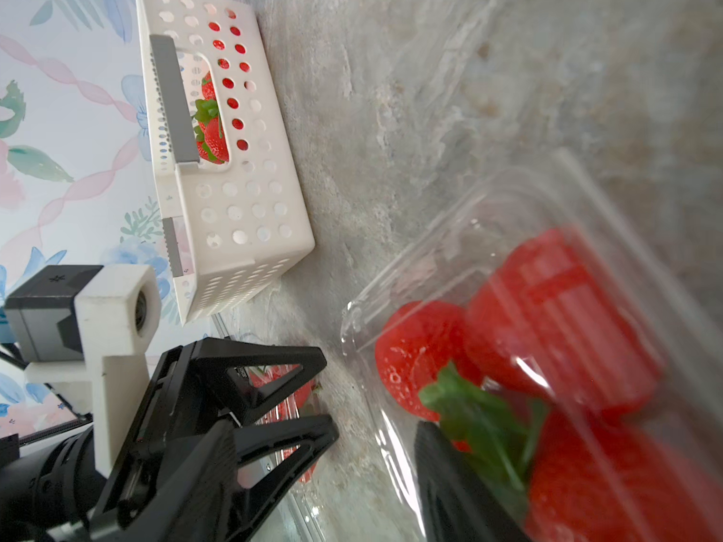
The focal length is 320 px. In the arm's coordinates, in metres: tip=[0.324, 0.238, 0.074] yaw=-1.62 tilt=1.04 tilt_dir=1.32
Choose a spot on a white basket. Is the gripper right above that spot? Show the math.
White basket: at (238, 234)
Going straight down, the gripper lands at: (409, 400)
Gap right in the image ≈ -0.131 m
Gap up in the image ≈ 0.031 m
Image right, in the arm's axes = (cos(yaw), sin(yaw)) = (cos(-1.62), sin(-1.62)) = (-0.049, -0.999)
Image up, in the arm's axes = (-sin(yaw), cos(yaw)) = (0.999, -0.049)
Move = gap right · image right + gap up · image up = -0.131 · (-0.049, -0.999) + 0.031 · (0.999, -0.049) = (0.037, 0.129) m
Target = tip + move = (0.324, 0.238) + (0.037, 0.129) = (0.361, 0.367) m
Length of the move = √(0.037² + 0.129²) = 0.134 m
Lined up (within 0.02 m)? 0.134 ≥ 0.02, so no
